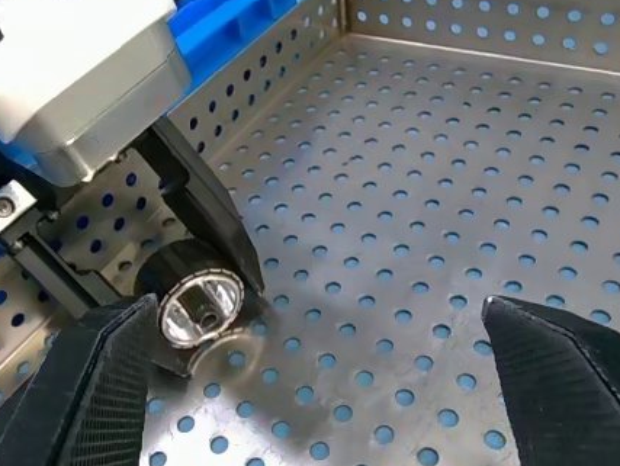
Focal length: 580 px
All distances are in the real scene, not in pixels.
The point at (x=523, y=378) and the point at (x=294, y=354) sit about 12.3 cm from each other.
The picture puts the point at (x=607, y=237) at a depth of 22.9 cm.
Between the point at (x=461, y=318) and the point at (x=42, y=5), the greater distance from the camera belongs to the point at (x=461, y=318).
